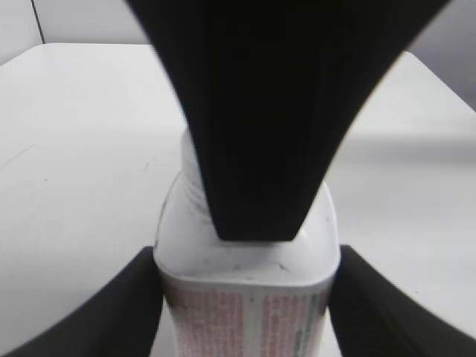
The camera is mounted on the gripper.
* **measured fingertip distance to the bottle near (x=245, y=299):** 22mm
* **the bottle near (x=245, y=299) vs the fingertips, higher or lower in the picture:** lower
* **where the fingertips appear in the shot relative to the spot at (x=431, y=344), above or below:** above
